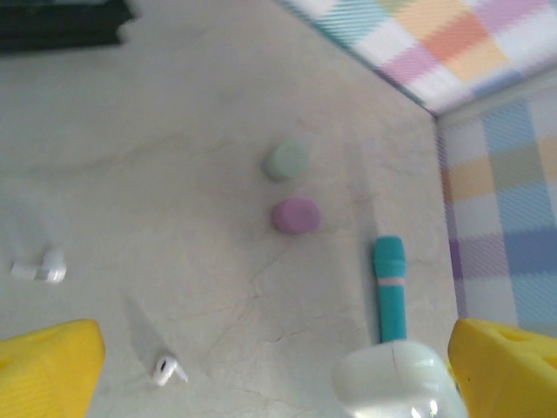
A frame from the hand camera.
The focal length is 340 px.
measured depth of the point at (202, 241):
34.2 centimetres.
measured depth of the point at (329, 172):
49.4 centimetres.
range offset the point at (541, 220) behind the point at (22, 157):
38.4 centimetres.
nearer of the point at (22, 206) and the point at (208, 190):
The point at (22, 206).
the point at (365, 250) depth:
50.9 centimetres.
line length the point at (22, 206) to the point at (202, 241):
15.1 centimetres.
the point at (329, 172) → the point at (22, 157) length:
36.1 centimetres.
